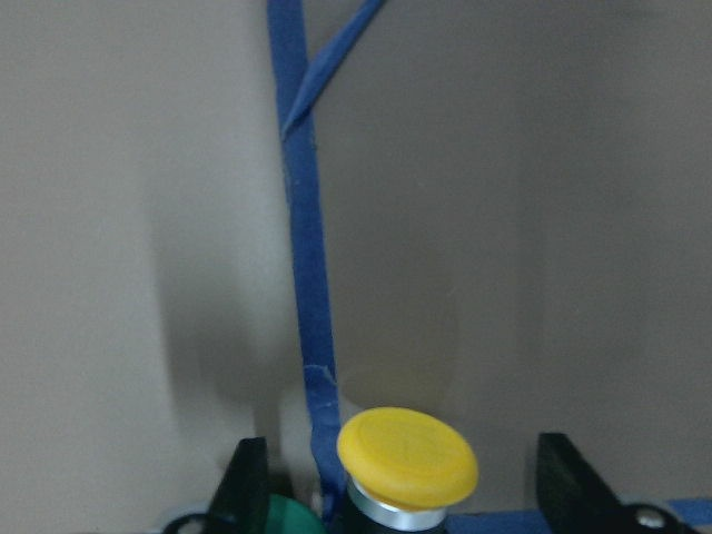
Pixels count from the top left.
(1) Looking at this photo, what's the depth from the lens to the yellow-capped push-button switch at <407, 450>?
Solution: 14.6 centimeters
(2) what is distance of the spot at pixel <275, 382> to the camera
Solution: 16.2 centimeters
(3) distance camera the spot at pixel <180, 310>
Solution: 15.8 centimeters
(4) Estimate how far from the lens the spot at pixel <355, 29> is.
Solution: 14.4 centimeters
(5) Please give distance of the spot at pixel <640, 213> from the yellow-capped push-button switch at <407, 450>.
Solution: 9.7 centimeters
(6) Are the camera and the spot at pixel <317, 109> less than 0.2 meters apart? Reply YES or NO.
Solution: YES
